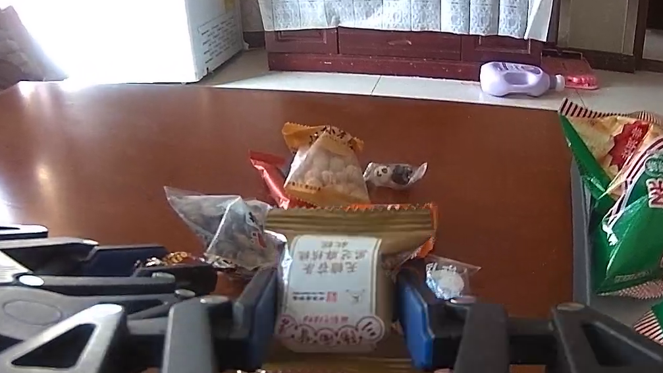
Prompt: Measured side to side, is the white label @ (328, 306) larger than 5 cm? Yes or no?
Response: no

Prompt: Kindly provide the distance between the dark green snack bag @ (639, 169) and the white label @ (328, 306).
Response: Just about 20.5 cm.

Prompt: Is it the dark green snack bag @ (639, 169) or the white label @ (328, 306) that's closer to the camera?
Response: I'd say the white label.

